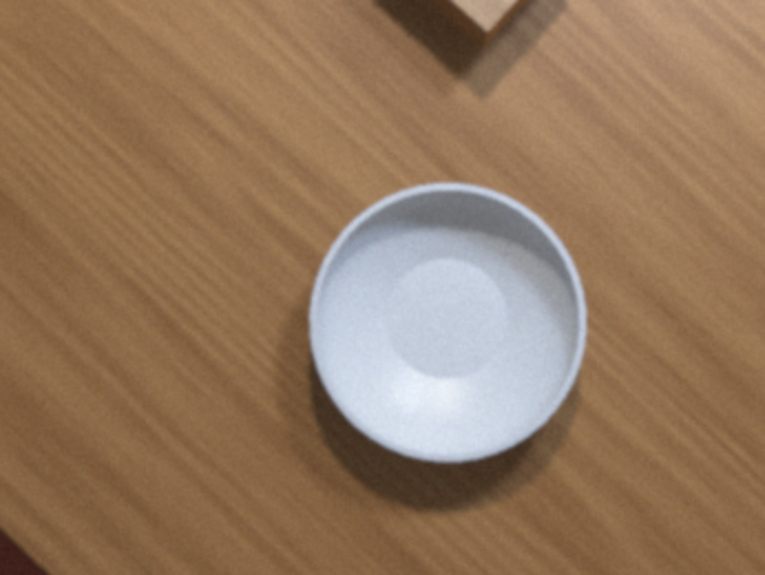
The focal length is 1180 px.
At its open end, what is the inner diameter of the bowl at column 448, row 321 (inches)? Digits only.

4.3

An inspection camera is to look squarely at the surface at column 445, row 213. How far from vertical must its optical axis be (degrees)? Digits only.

38

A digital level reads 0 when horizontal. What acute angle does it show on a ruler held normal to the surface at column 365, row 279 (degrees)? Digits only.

62

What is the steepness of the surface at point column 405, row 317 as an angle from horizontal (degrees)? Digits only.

0

